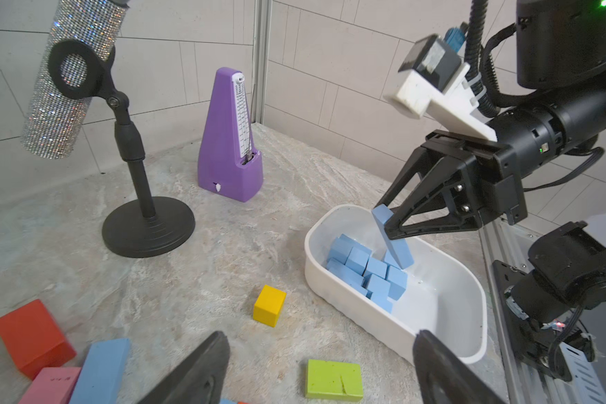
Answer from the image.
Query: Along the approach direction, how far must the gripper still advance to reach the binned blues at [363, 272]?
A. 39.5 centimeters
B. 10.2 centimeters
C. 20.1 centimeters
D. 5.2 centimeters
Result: C.
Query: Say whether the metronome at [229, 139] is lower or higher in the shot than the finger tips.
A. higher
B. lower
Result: A.
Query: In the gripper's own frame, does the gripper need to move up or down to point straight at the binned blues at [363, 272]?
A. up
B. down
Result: B.
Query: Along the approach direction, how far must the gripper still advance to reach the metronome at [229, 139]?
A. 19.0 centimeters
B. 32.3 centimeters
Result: B.
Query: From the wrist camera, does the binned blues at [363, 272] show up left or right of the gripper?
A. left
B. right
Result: B.
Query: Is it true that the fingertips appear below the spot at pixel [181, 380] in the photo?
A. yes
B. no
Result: B.
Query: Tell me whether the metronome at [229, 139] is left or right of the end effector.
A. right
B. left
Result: B.
